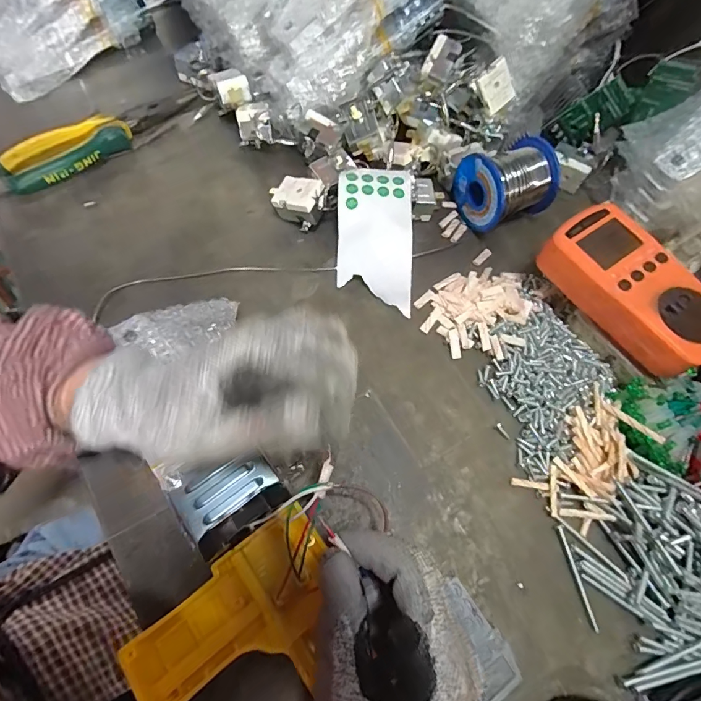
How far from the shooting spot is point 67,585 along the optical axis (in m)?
0.361

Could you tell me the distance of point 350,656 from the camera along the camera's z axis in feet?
0.575

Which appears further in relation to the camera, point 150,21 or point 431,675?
point 150,21

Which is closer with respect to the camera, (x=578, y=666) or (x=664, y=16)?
(x=578, y=666)

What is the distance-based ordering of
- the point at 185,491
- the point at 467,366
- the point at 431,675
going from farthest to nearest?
the point at 467,366 > the point at 185,491 > the point at 431,675

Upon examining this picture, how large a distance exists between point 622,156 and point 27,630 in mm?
635

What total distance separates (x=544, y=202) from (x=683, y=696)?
0.353 m

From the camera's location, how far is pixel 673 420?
0.273 metres

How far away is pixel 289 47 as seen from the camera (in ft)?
1.111

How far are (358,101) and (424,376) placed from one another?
0.241 m

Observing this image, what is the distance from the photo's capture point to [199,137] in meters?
0.399

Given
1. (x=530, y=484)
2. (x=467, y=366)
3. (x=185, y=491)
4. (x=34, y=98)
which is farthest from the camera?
(x=34, y=98)

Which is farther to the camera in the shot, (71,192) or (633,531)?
(71,192)

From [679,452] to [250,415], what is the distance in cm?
28.1

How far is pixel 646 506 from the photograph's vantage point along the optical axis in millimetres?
264

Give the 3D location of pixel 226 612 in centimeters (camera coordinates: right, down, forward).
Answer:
(-7.3, 15.4, 23.8)

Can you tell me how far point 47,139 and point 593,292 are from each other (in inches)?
18.32

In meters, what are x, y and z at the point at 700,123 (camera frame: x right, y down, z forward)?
(0.271, -0.175, 0.314)

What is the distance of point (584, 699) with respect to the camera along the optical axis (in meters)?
0.238

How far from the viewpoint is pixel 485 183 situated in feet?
1.099

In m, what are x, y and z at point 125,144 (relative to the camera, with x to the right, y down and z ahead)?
(-0.211, -0.193, 0.380)

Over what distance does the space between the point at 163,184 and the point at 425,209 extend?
9.53 inches

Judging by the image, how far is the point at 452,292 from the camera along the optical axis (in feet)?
1.119
